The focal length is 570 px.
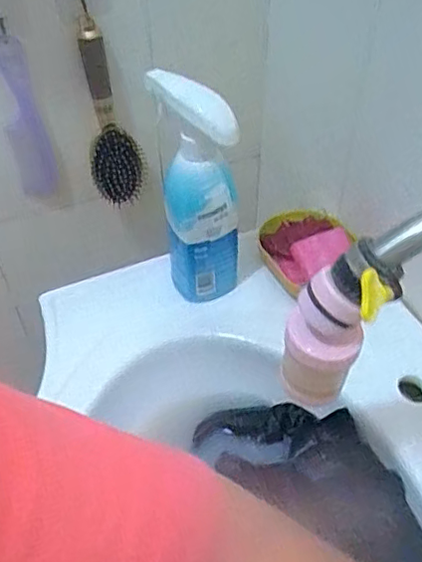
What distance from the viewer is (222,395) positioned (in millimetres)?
601

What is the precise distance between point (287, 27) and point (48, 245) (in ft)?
1.398

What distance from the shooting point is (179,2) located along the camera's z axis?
625 millimetres

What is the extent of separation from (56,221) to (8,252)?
0.080m

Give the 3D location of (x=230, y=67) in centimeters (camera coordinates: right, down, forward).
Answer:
(2.5, -28.0, 73.1)

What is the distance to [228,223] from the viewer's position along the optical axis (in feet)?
1.781

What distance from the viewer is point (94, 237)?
0.800 meters

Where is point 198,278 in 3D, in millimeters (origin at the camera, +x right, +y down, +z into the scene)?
(-13, -3, 582)

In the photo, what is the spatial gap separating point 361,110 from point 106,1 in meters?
0.374

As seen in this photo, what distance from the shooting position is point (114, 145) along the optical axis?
65.7 cm

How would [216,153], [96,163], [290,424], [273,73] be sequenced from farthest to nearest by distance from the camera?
1. [273,73]
2. [96,163]
3. [290,424]
4. [216,153]

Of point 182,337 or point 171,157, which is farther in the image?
point 182,337

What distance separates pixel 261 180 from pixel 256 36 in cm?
22.1

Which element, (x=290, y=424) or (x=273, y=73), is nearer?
(x=290, y=424)

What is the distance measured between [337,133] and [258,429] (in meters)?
0.445

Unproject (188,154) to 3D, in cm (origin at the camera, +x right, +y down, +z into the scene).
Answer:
(-2.0, -11.3, 50.4)

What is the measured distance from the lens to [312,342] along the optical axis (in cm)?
32.8

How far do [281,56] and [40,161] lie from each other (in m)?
0.340

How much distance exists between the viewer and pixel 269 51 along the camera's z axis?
28.26 inches

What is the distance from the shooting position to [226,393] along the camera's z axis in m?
0.601

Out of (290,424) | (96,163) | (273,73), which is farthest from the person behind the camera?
(273,73)

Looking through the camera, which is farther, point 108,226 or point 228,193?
point 108,226

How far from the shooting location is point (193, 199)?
521 millimetres
